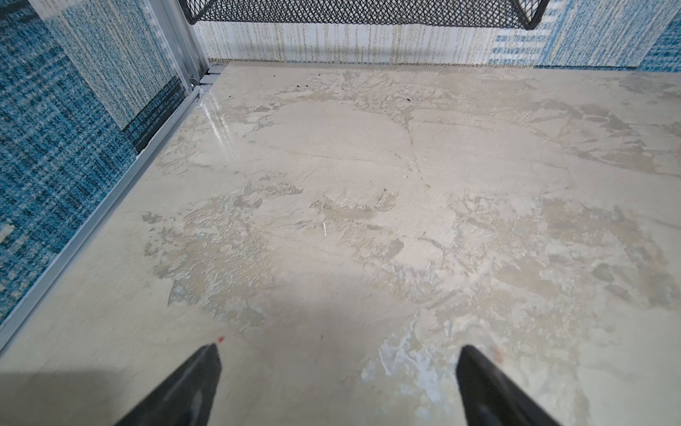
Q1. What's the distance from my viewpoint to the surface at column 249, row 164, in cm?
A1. I'd estimate 25.8 centimetres.

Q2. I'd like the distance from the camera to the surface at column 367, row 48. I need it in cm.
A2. It's about 37.3 centimetres away.

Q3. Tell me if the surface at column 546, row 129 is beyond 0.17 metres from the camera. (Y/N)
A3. Y

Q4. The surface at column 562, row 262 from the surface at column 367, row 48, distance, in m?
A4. Around 0.334 metres, point to point.

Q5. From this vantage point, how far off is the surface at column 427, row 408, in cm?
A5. I'd estimate 14.3 centimetres.

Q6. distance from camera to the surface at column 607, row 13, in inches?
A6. That's 12.9 inches.

